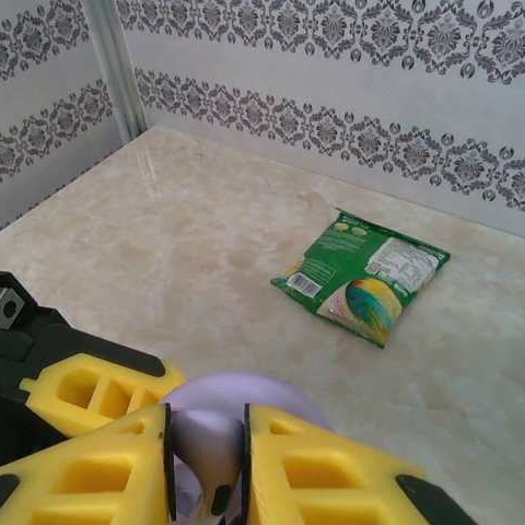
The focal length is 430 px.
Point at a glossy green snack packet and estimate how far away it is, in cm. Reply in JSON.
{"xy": [362, 276], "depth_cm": 45.3}
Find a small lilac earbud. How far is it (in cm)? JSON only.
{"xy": [205, 465], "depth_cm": 8.9}
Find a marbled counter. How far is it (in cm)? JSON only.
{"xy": [185, 219], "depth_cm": 60.8}
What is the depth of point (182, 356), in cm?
45.3
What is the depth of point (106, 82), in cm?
76.1
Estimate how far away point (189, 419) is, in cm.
8.6
